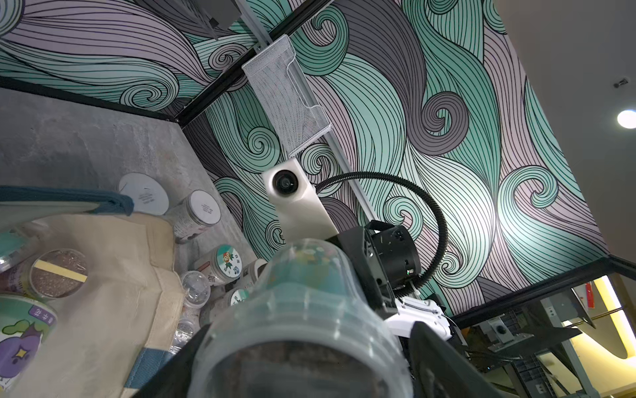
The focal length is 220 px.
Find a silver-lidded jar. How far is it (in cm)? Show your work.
Location: (195, 214)
Opposite edges: (181, 201), (203, 231)
Size in the image = sqrt((203 - 181)^2 + (231 - 201)^2) = 37 px
True size: about 7.8 cm
Distance = focal length * true size / size in the image = 220 * 7.8 / 37 = 46.4 cm
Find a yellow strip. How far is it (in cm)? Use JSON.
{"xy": [69, 274], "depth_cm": 26.7}
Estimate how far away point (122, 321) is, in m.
0.290
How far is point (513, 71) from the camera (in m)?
0.572
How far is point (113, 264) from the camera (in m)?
0.283
